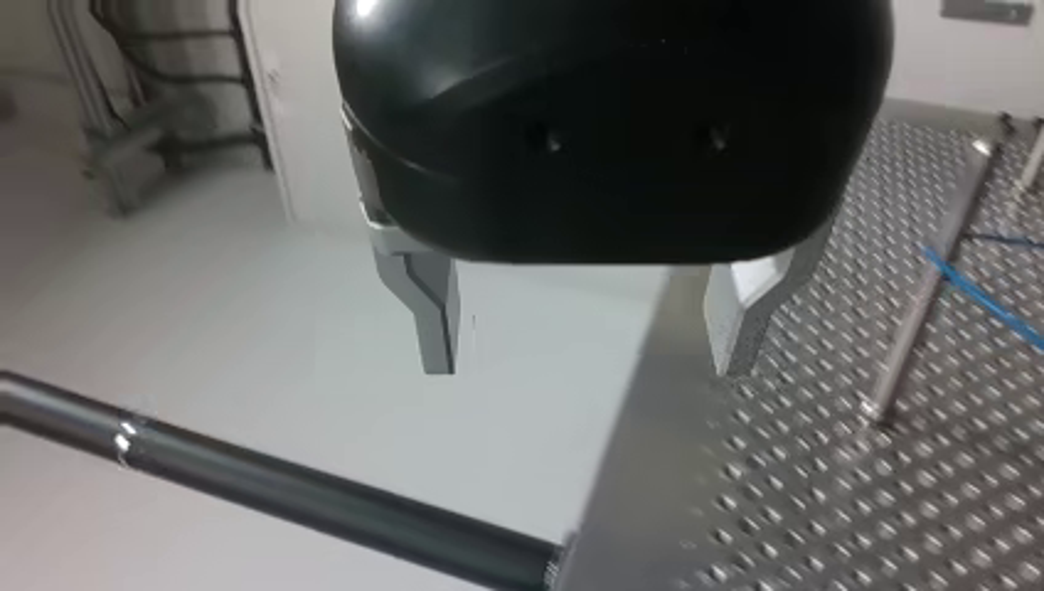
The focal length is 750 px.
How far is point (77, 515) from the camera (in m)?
1.15
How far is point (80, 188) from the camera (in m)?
1.92
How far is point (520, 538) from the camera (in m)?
0.37
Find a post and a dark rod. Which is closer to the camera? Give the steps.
Post: pixel (919, 306), depth ≈ 35.9 cm
Dark rod: pixel (281, 483), depth ≈ 39.6 cm
Comparison: 35.9 < 39.6
Closer: post
